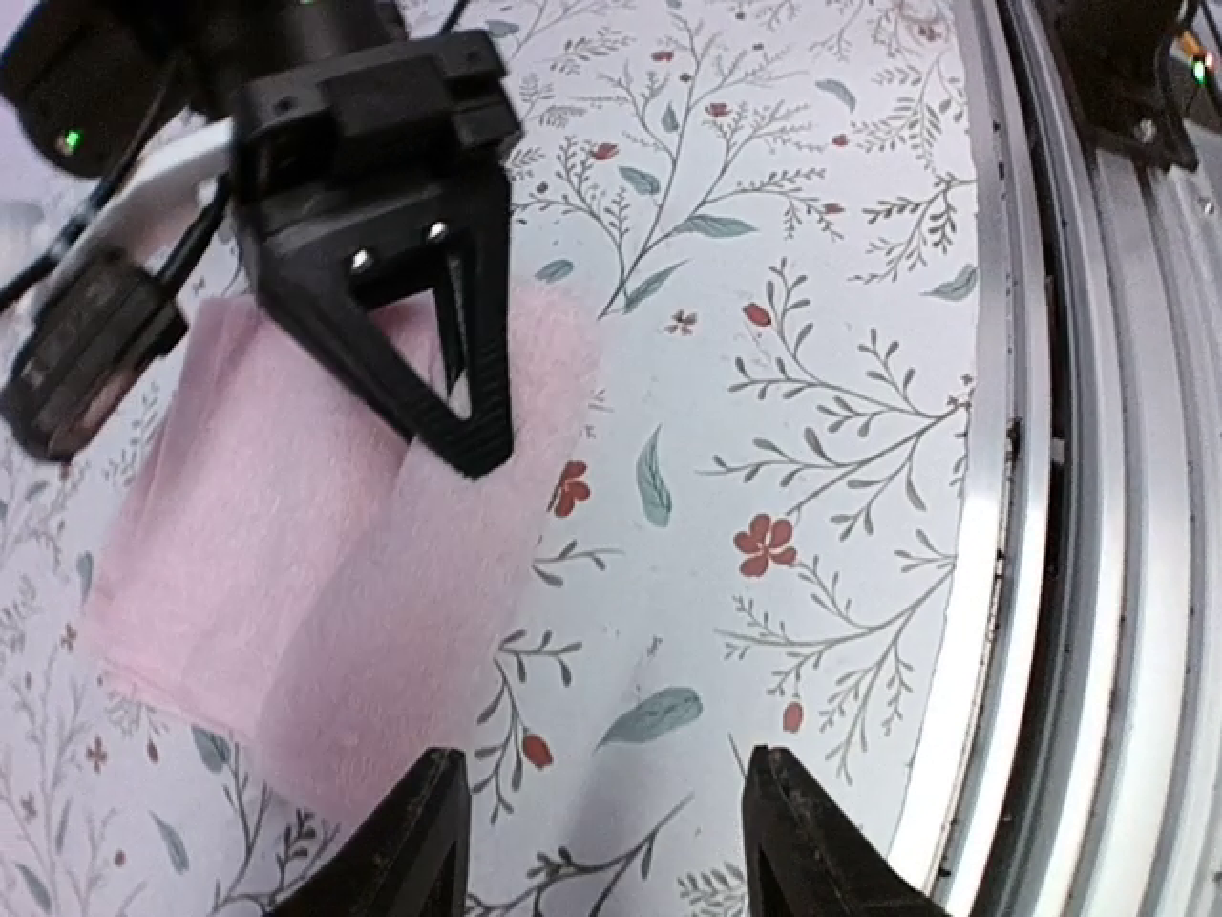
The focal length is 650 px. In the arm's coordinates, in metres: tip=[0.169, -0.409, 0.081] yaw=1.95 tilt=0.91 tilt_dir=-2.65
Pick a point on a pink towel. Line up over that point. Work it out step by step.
Pink towel: pixel (308, 591)
Going straight down, the gripper lands at: (649, 765)
Offset right in the image ≈ -0.106 m
Offset up in the image ≈ 0.049 m
Image right, in the arm's axes = (cos(yaw), sin(yaw)) = (cos(1.95), sin(1.95)) = (-0.370, 0.929)
Image up, in the arm's axes = (-sin(yaw), cos(yaw)) = (-0.929, -0.370)
Move = offset right · image right + offset up · image up = -0.106 · (-0.370, 0.929) + 0.049 · (-0.929, -0.370) = (-0.006, -0.117) m
Goal = tip + move = (0.169, -0.409) + (-0.006, -0.117) = (0.163, -0.526) m
Distance to move = √((-0.006)² + (-0.117)²) = 0.117 m
Lined up to begin with (within 0.02 m)? 0.117 ≥ 0.02, so no
